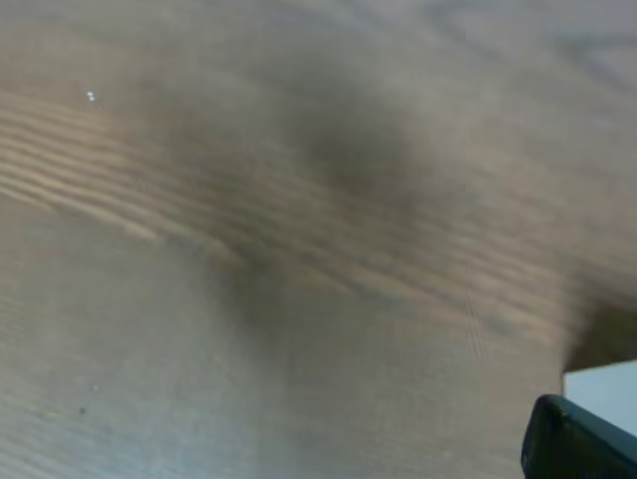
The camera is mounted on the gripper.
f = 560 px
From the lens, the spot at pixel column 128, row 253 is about 0.36 m away.
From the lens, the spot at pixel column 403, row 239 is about 0.40 m away.
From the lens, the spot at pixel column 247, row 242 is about 0.38 m away.
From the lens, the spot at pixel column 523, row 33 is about 0.47 m away.
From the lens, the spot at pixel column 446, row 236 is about 0.40 m away.
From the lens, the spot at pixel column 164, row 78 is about 0.41 m away.
